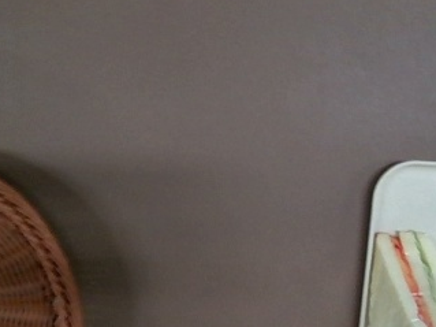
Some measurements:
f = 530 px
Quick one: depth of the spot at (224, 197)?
18.4 inches
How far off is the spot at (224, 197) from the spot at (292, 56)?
5.2 inches
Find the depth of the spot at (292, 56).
17.9 inches
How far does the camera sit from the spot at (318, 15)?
17.8 inches
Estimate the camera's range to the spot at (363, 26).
17.7 inches
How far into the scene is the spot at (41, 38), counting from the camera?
18.2 inches
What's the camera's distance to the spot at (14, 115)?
18.4 inches
